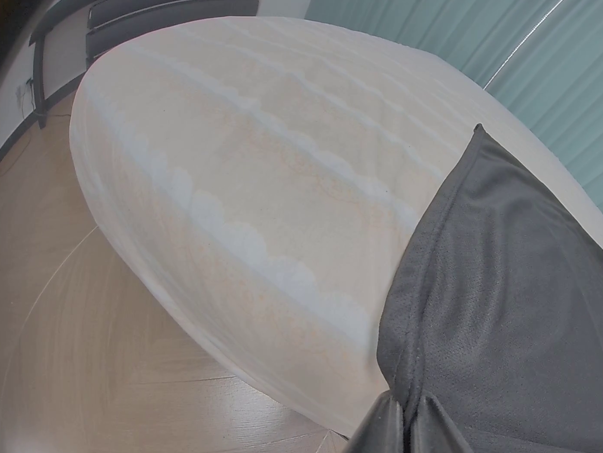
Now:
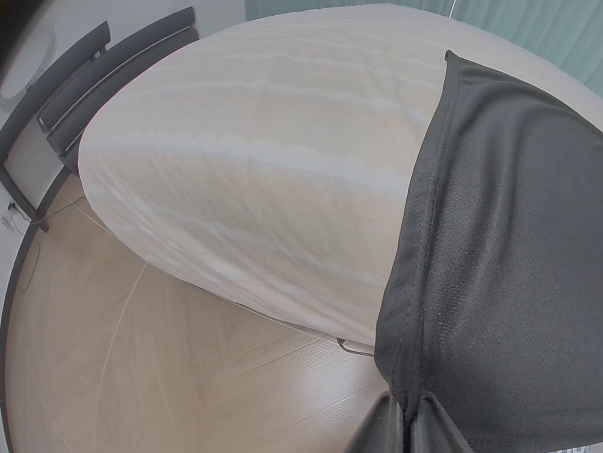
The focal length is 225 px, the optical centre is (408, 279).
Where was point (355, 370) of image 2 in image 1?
[270, 419]
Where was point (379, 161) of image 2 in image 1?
[336, 279]
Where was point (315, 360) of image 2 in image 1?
[234, 395]
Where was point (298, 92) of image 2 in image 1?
[284, 135]
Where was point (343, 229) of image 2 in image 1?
[271, 345]
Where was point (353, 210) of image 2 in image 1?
[287, 333]
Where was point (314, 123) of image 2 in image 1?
[279, 193]
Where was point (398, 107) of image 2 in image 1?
[389, 197]
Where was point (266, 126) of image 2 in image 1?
[223, 173]
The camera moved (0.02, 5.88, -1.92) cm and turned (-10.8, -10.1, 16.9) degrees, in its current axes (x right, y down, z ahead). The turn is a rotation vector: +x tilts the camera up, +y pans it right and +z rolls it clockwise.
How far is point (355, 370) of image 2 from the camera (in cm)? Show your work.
In image 1: (270, 419)
Lens distortion: too large to triangulate
Depth ~ 47.8 cm
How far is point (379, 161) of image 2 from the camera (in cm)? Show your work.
In image 1: (336, 279)
Lens distortion: too large to triangulate
Depth ~ 12.6 cm
